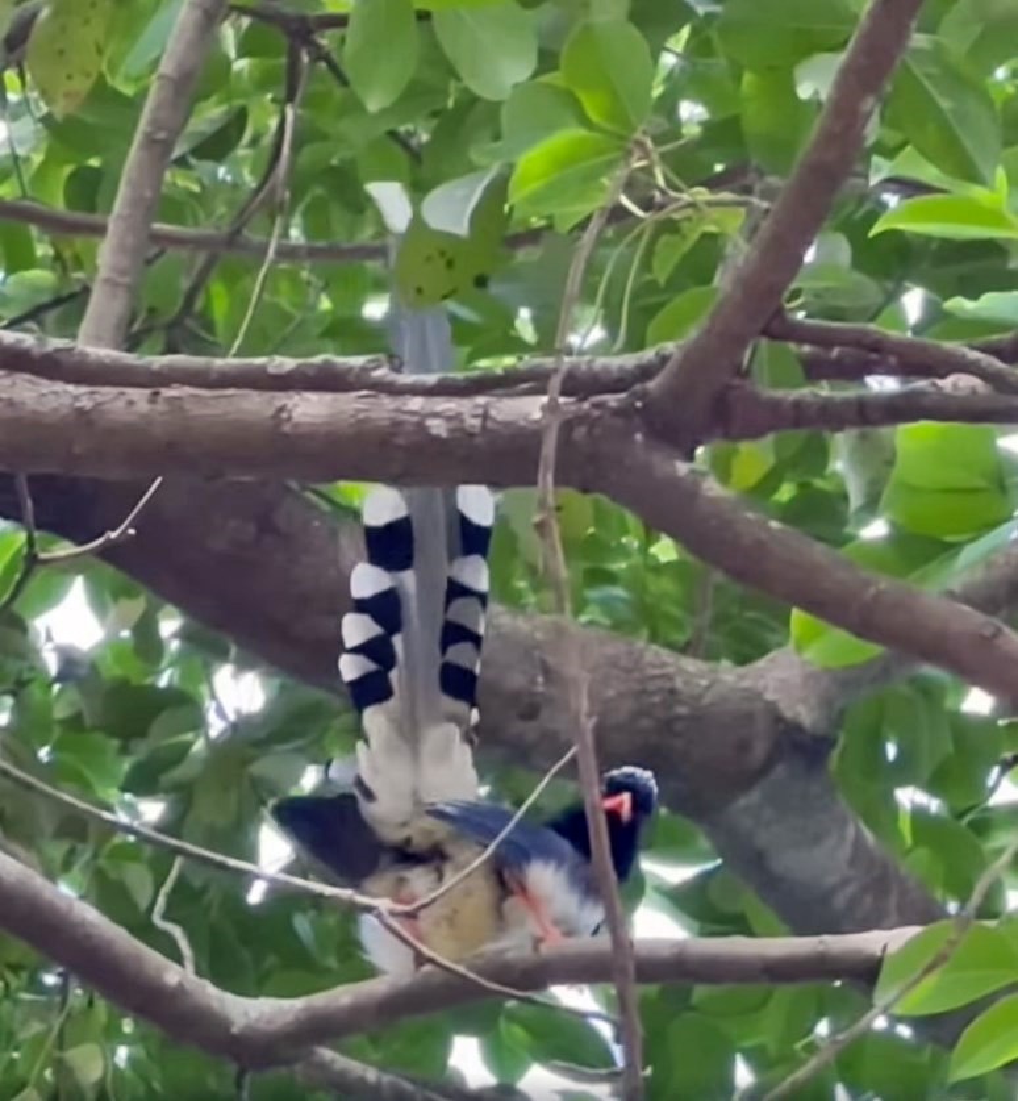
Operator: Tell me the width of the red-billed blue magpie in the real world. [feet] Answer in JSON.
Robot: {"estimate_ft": 0.8}
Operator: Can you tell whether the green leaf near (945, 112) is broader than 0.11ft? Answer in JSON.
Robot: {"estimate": true}
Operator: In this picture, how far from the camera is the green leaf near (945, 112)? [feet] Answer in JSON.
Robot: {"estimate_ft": 5.7}
